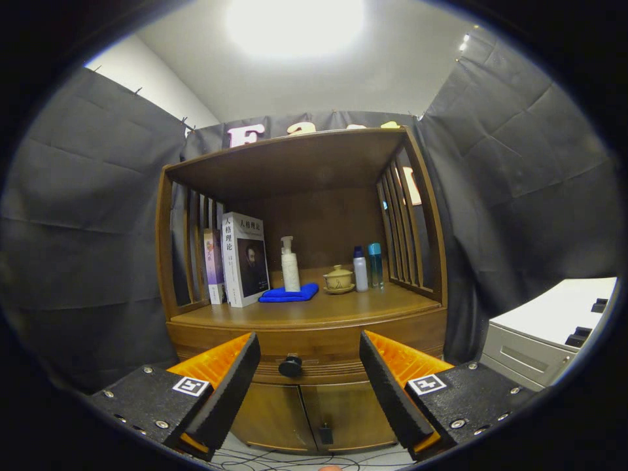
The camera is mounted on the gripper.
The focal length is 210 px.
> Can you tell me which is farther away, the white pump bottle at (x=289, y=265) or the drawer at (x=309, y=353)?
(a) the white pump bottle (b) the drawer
a
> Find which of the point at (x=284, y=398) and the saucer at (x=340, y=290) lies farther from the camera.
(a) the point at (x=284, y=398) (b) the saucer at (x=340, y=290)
b
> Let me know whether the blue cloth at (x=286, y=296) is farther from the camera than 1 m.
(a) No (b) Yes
a
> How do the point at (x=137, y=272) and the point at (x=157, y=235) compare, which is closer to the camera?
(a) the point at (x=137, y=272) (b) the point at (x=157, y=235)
b
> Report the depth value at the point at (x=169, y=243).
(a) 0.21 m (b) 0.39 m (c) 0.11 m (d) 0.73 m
b
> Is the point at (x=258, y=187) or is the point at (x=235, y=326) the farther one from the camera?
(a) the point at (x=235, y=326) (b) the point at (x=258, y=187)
b
